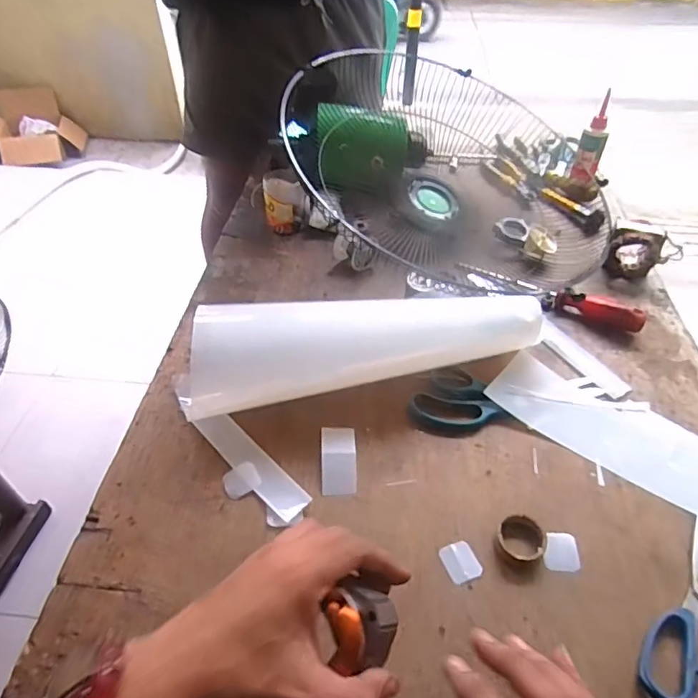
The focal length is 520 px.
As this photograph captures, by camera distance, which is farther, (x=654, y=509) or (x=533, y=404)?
(x=533, y=404)

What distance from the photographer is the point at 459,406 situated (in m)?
0.55

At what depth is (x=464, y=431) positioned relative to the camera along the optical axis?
1.765 ft

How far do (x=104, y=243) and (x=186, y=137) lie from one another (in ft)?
4.65

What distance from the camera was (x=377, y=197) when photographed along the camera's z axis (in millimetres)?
853

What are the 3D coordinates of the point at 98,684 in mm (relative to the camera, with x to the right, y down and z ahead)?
(-125, 168, 259)

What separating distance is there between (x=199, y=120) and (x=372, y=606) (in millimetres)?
963

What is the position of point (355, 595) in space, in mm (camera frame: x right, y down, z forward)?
(4, 149, 312)

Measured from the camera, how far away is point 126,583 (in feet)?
1.41

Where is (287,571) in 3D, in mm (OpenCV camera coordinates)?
(-35, 129, 298)

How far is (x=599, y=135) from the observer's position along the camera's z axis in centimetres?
84.2

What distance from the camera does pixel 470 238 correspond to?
2.504 ft

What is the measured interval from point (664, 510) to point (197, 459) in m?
0.45

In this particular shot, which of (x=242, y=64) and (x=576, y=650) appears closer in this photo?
(x=576, y=650)

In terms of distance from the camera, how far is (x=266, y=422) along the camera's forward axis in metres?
0.55

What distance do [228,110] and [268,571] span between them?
941mm

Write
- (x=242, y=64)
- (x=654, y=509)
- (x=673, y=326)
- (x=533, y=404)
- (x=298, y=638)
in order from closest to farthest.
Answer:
(x=298, y=638) → (x=654, y=509) → (x=533, y=404) → (x=673, y=326) → (x=242, y=64)

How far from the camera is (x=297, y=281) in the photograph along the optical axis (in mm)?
715

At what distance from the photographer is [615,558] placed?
0.45m

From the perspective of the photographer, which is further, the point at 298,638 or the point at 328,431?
the point at 328,431

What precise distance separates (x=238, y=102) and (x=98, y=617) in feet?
2.99

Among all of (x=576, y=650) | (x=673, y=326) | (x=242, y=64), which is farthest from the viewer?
(x=242, y=64)

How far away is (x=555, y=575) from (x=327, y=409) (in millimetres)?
263
